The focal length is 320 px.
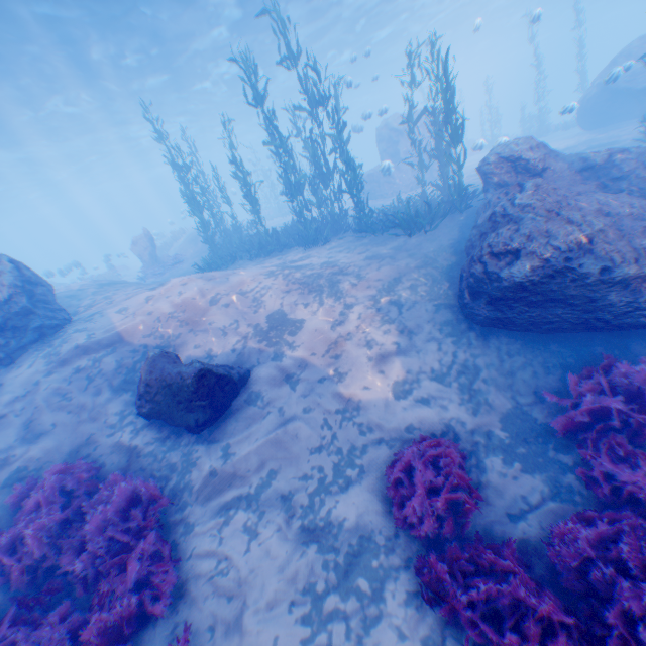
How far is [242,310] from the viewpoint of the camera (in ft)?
28.6

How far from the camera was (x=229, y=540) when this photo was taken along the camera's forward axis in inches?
190

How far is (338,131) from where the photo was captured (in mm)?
11773

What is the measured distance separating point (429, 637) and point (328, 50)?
39924 millimetres

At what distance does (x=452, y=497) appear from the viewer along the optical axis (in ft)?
15.1

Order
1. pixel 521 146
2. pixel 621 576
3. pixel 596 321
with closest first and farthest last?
pixel 621 576 → pixel 596 321 → pixel 521 146

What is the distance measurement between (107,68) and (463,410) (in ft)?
94.0

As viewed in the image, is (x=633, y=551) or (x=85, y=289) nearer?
(x=633, y=551)

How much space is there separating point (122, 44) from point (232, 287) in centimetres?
2016

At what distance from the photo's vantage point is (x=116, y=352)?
823cm

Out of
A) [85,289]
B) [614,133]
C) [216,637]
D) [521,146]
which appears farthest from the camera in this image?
[614,133]

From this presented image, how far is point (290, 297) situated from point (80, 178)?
5470 cm

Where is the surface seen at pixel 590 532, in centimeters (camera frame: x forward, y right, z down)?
(377, 313, 245)

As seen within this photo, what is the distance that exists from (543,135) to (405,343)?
29.9 meters

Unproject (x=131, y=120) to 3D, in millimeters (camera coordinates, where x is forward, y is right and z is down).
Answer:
(31250, -18506, -19580)

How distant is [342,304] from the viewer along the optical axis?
817 cm

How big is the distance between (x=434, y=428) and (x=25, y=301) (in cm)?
1134

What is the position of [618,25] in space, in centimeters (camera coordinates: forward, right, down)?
(7588, 6935, -6983)

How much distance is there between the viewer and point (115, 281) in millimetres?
15773

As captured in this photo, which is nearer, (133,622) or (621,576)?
(621,576)

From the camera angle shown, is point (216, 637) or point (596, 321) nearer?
point (216, 637)

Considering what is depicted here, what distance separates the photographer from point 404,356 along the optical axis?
673cm

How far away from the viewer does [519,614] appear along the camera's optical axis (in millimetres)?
3434
